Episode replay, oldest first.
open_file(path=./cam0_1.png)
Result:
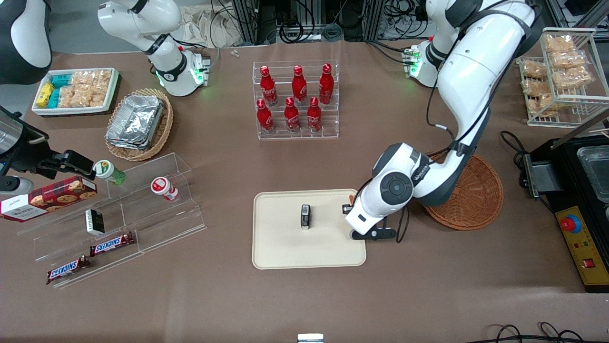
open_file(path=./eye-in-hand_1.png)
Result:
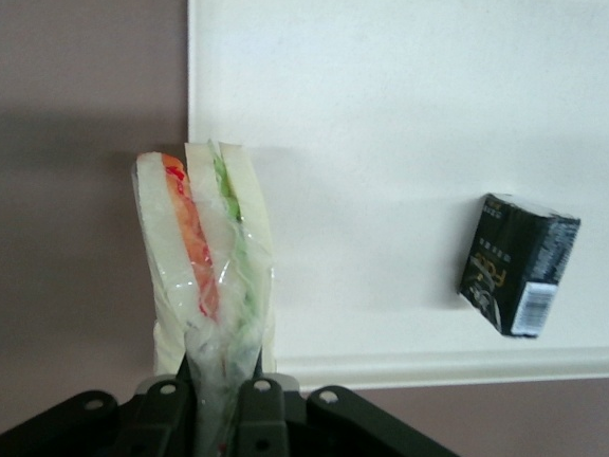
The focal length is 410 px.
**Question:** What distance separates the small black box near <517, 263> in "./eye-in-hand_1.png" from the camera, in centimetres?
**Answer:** 22.6

